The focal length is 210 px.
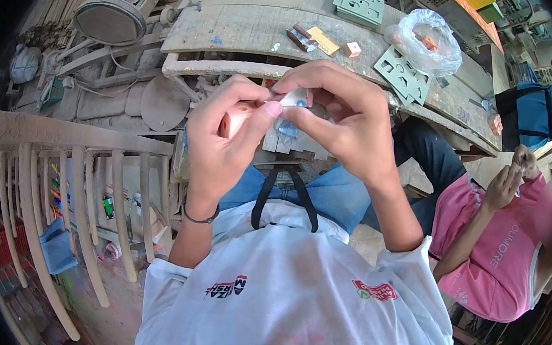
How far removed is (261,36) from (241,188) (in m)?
0.397

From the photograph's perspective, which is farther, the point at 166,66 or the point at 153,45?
the point at 153,45

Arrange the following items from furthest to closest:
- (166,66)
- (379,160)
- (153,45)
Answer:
(153,45), (166,66), (379,160)

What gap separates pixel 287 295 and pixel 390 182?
15.6 centimetres

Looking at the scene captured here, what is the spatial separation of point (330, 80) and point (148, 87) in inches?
45.00

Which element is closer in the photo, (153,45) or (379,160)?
(379,160)

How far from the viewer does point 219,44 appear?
44.6 centimetres

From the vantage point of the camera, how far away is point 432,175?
595 millimetres

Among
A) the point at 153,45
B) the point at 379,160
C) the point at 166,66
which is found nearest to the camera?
the point at 379,160

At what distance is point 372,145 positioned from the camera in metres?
0.146

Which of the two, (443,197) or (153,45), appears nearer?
(443,197)

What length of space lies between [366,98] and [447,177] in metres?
0.689

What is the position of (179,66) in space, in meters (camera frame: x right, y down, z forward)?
(-0.270, -0.298, 0.470)

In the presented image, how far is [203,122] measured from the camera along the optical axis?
0.146 metres

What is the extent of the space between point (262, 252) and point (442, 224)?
1.942 feet

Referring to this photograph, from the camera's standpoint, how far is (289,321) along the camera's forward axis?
6.05 inches

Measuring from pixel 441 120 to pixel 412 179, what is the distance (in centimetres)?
73.7

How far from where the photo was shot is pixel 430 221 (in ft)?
1.705

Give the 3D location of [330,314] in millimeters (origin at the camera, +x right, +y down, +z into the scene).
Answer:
(53, 140, 161)

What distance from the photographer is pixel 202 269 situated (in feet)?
0.857

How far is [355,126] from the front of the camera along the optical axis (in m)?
0.145

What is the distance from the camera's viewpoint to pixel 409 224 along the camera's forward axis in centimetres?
22.6

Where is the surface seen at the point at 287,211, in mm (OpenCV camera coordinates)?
(24, 85, 443)
